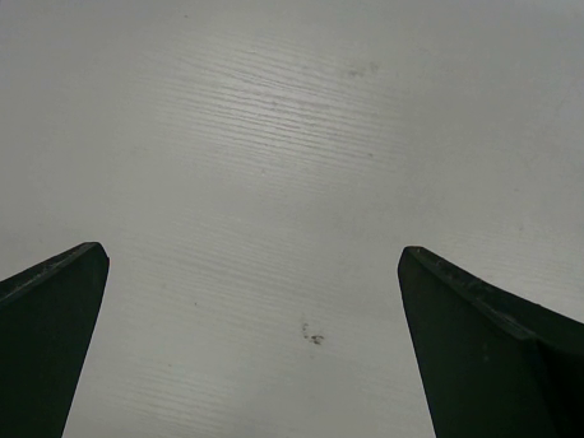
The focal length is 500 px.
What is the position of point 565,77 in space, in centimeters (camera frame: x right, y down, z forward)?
(19.0, -9.9, 34.8)

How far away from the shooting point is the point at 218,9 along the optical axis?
0.349 m

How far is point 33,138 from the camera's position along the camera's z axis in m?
0.341

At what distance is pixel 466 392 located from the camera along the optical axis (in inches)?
4.08

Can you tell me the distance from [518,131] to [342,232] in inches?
5.50

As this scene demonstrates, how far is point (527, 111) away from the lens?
1.133 feet

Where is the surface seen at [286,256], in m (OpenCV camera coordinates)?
(-0.004, 0.025, 0.336)

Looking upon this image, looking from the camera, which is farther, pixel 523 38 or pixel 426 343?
pixel 523 38

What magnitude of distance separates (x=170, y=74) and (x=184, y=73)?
0.033 ft

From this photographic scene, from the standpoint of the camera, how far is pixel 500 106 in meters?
0.345

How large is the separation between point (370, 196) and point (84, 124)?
205 mm

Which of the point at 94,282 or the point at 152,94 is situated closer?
the point at 94,282

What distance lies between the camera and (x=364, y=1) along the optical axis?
351 millimetres

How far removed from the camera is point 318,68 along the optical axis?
34.6 centimetres

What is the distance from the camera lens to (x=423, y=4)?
0.351 metres

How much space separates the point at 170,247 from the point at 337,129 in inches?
5.51

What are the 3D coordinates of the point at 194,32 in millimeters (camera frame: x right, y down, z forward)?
(-70, -133, 348)

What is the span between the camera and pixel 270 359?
0.331 meters

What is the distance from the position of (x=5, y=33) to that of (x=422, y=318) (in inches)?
14.27

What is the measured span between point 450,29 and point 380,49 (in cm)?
5.2

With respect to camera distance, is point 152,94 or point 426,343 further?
point 152,94
